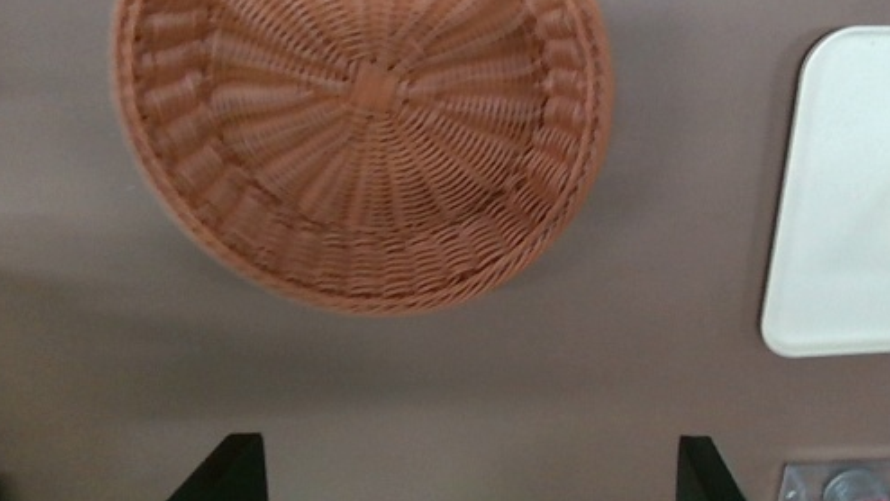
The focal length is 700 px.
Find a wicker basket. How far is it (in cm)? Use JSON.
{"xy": [366, 76], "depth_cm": 45.2}
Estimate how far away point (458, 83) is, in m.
0.457
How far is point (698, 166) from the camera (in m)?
0.510
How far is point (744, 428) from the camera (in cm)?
61.8
